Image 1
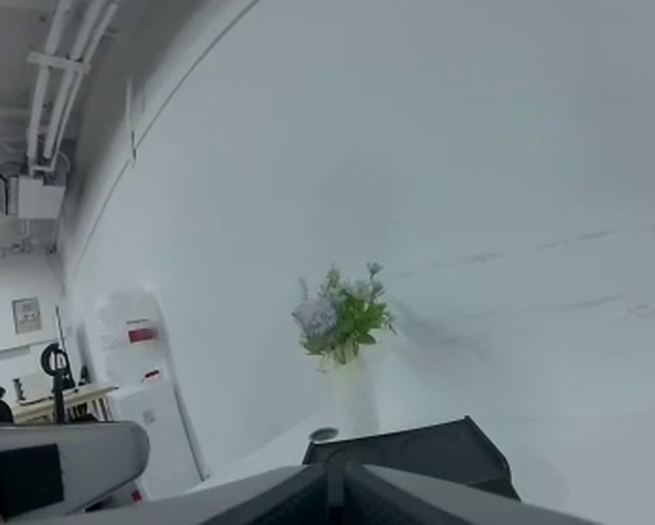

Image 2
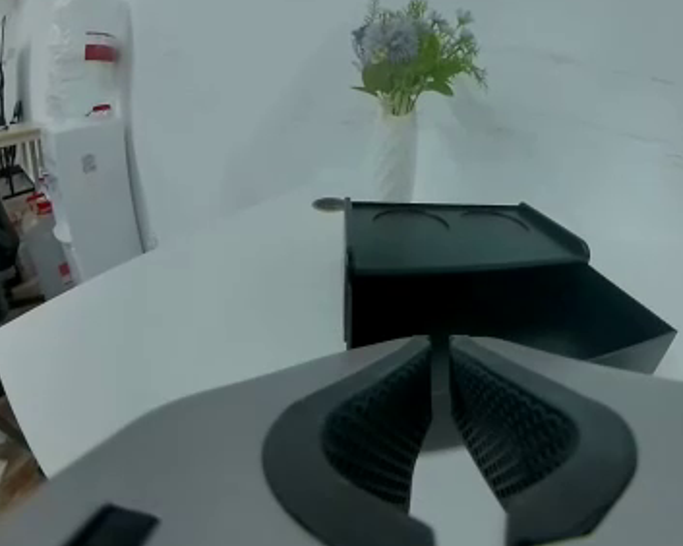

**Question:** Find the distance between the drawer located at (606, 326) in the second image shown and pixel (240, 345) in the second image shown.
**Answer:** 32.0 cm

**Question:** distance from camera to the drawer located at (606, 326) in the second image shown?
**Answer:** 19.0 cm

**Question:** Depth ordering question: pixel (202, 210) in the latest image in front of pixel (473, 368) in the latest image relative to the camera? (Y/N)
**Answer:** N

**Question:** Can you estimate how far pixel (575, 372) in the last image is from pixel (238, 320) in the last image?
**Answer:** 28.3 cm

